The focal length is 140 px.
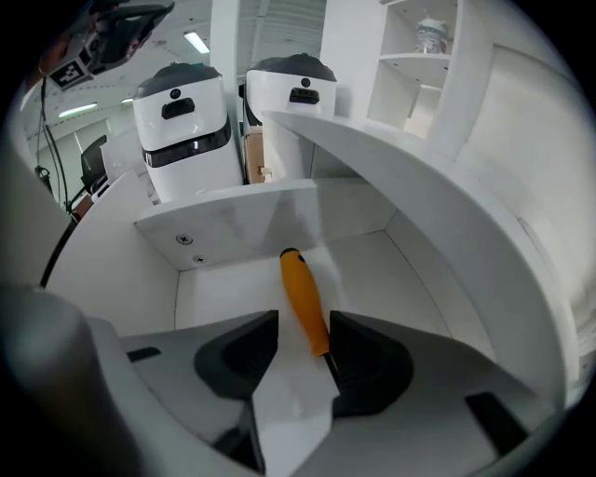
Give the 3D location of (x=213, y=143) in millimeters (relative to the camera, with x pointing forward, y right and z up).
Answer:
(618, -483, 544)

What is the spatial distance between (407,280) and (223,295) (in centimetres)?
23.0

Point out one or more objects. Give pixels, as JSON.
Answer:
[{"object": "orange screwdriver", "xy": [304, 297]}]

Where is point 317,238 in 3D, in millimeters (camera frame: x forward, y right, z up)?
(171, 20, 3)

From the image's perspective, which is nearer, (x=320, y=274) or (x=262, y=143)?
(x=320, y=274)

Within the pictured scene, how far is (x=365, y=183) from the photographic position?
13.2 cm

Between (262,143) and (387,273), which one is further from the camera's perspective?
(262,143)

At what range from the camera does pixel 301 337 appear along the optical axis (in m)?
0.115

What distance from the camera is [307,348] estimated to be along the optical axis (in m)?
0.109

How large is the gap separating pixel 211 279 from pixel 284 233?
9.5 cm

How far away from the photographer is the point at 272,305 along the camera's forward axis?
0.427ft

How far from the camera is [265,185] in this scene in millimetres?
107

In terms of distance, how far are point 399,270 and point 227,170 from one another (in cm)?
99.7

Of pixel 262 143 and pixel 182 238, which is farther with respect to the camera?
pixel 262 143

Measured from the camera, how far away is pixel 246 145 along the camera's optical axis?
0.485 meters

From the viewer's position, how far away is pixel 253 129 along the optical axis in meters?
0.470

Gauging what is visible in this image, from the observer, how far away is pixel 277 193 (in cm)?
10.8

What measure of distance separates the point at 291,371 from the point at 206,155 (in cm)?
95.0
